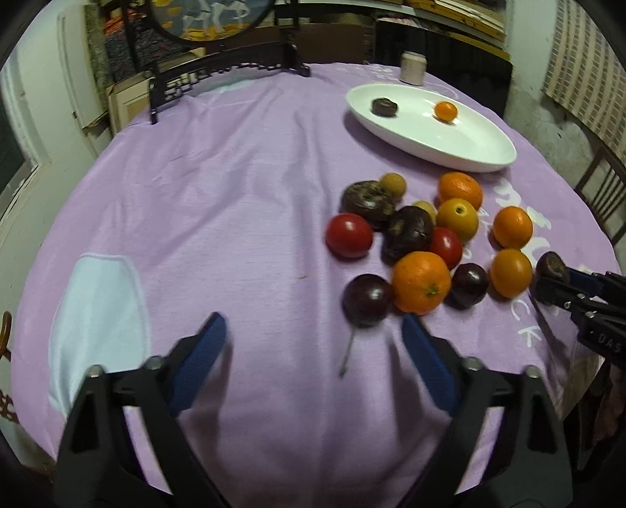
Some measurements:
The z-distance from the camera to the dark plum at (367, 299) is 4.9 inches.
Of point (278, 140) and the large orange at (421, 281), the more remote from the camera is point (278, 140).
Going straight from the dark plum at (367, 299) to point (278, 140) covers 8.5 inches.
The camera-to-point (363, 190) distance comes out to 6.8 inches.
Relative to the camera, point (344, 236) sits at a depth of 5.9 inches.
